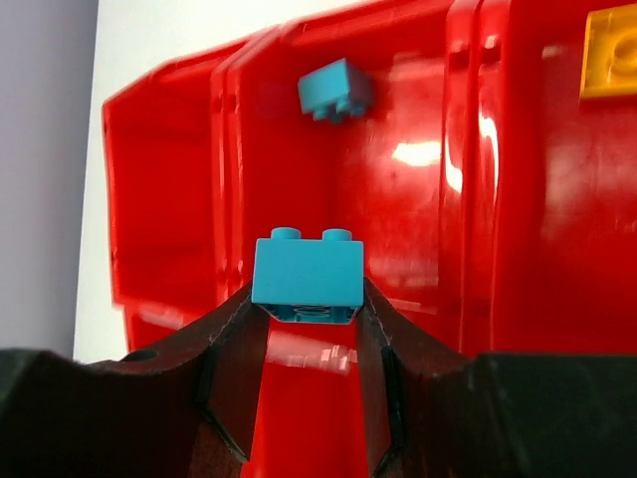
If a scanner swept across the photo starting from its left edge, which would it reach first, the orange-yellow brick at (x=609, y=54) or the teal-blue brick at (x=307, y=272)? Answer: the teal-blue brick
If you trim the photo inward from its right edge, which gets cut off first, the teal-blue brick at (x=307, y=272) or the orange-yellow brick at (x=609, y=54)? Answer: the orange-yellow brick
